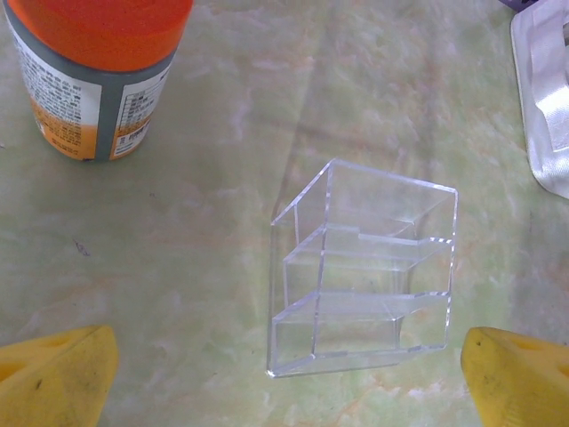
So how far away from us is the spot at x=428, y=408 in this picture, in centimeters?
roughly 26.3 cm
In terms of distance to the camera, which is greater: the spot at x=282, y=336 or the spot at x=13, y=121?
the spot at x=282, y=336
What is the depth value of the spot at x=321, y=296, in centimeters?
roughly 18.3 cm
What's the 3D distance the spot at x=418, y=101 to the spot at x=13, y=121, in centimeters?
roughly 31.3 cm
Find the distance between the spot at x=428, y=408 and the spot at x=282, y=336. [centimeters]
roughly 14.0 cm
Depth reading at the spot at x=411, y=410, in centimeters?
roughly 25.4 cm
